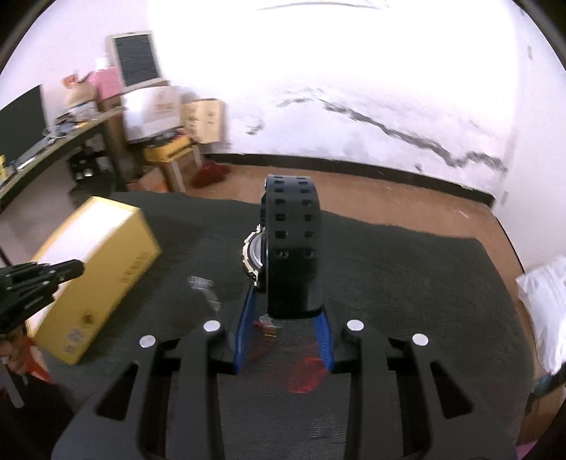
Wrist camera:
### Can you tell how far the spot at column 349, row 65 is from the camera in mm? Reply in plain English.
Around 1001 mm.

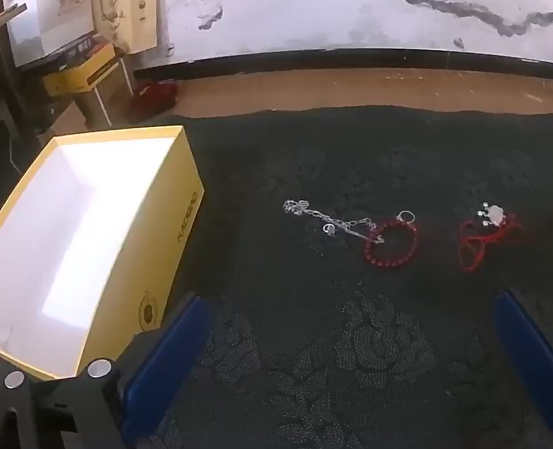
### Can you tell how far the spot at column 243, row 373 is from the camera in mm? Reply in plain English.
Around 309 mm.

